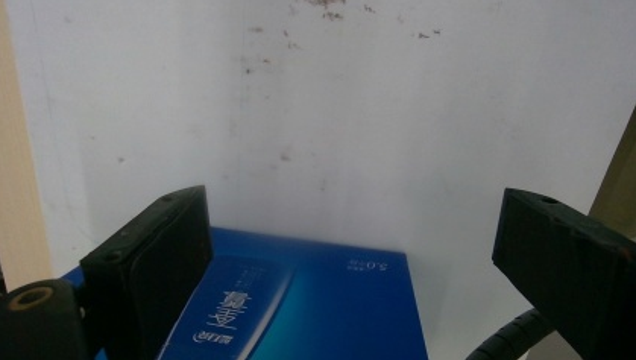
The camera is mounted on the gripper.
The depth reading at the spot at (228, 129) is 0.283 m.
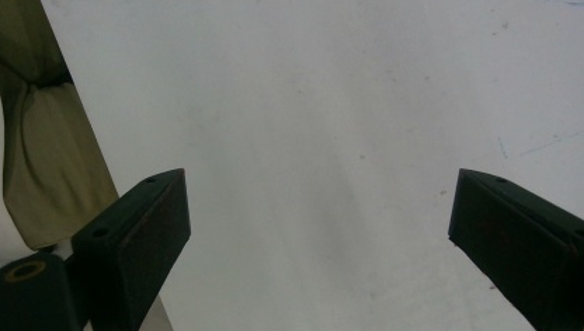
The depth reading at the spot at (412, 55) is 0.195 m.
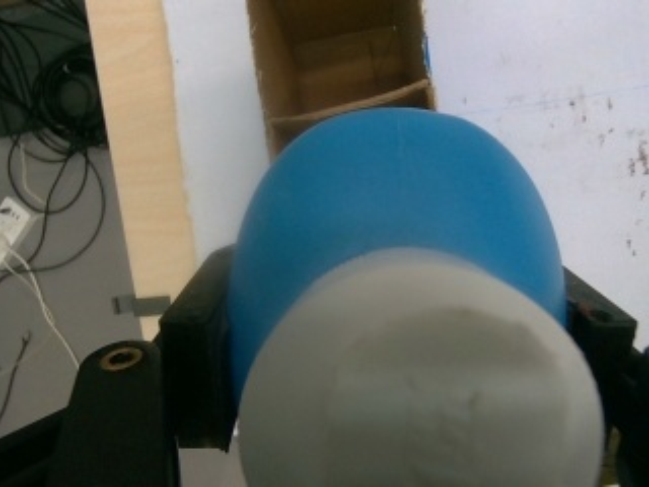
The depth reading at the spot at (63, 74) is 1.111 m.
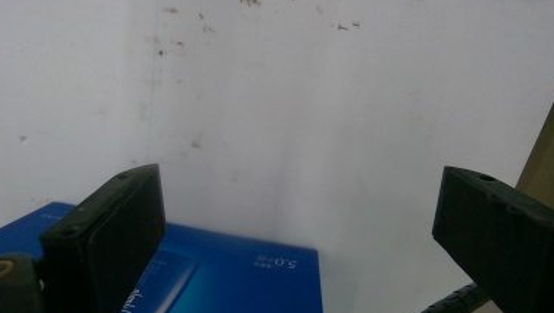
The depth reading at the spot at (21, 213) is 0.287 m.
